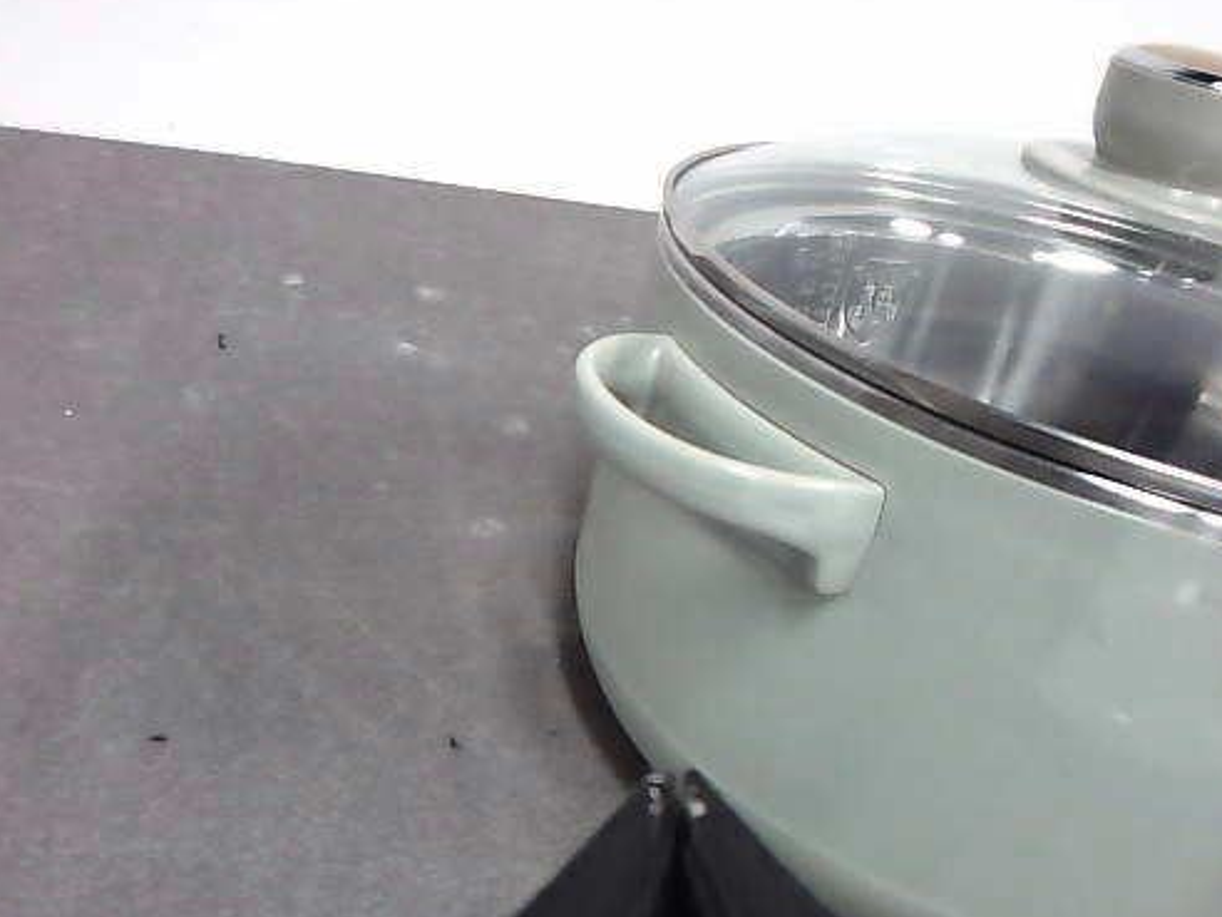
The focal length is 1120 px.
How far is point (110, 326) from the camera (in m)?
0.47
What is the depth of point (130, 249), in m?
0.54
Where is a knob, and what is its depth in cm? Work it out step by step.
Position in the image: (1198, 120)
Opposite edges: (1179, 186), (1217, 55)
Apparent size = √((1217 - 1179)² + (186 - 55)²) = 136 px
Physical size ≈ 3.1 cm
Distance from the camera = focal length × physical size / apparent size = 1120 × 3.1 / 136 = 25.5 cm
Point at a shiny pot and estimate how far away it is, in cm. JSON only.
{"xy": [1017, 535], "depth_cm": 20.4}
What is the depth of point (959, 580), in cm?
21.3
